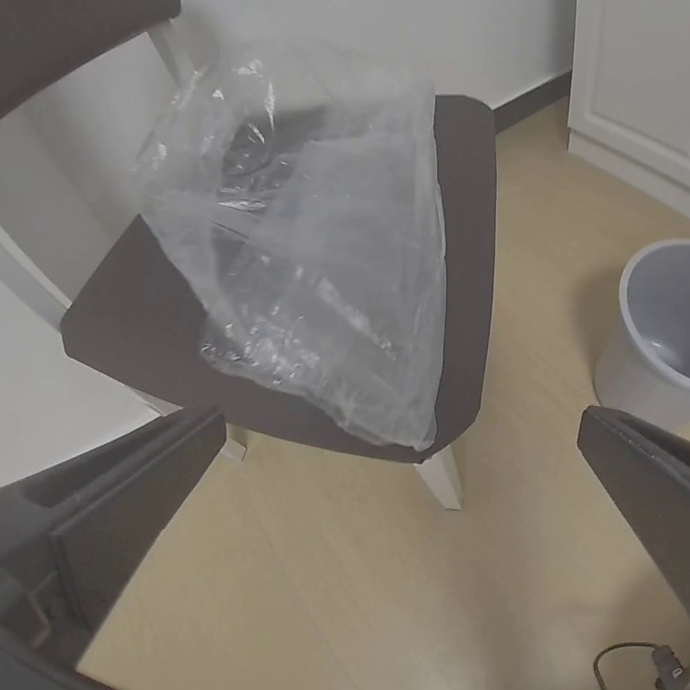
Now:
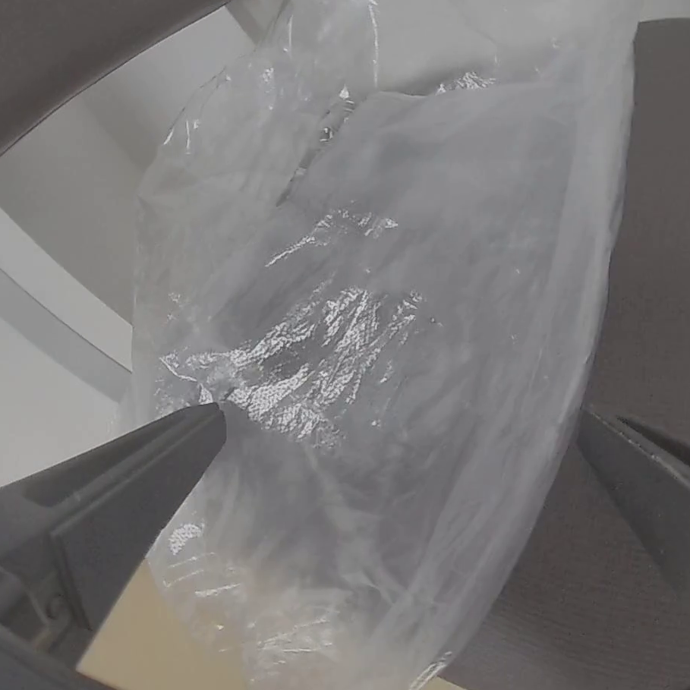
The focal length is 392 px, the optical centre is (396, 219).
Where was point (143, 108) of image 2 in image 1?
[59, 95]
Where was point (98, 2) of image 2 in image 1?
[64, 30]
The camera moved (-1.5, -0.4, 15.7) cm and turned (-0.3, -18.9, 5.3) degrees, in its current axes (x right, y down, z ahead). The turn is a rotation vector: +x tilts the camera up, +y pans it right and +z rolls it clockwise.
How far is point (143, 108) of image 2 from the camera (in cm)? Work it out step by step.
In image 1: (59, 95)
Lens distortion: too large to triangulate
Estimated depth ≈ 47.0 cm
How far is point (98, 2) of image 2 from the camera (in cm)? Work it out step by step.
In image 1: (64, 30)
Lens distortion: too large to triangulate
Estimated depth ≈ 21.0 cm
